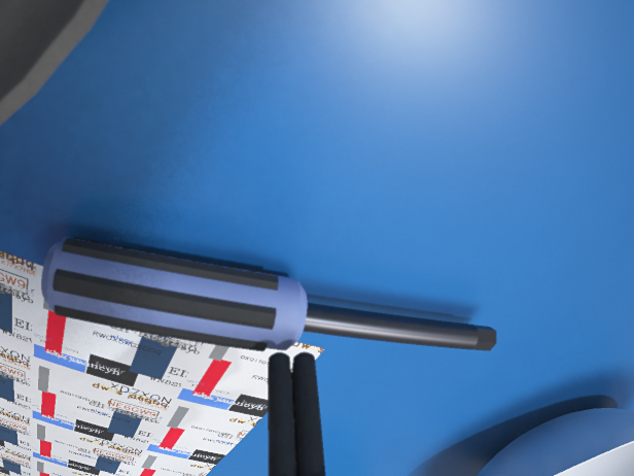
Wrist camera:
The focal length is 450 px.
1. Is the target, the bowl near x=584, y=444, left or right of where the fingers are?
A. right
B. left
A
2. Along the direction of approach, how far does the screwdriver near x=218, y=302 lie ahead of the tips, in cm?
1.0 cm.
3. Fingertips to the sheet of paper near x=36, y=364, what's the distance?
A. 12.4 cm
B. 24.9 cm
A
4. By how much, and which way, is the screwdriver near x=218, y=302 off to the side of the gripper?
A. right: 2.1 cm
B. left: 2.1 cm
B
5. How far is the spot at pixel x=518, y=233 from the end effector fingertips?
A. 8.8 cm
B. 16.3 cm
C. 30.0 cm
A
